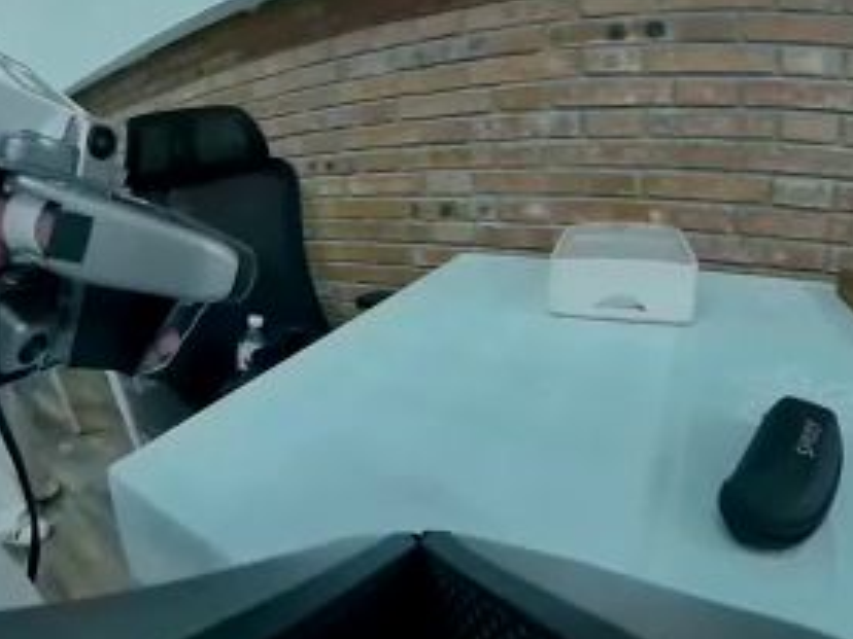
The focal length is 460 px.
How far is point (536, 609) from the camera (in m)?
0.075
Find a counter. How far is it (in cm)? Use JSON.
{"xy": [458, 436], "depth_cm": 41.9}
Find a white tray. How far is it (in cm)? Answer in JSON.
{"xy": [628, 273], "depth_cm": 59.7}
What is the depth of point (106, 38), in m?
1.333
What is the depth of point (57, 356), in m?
0.190
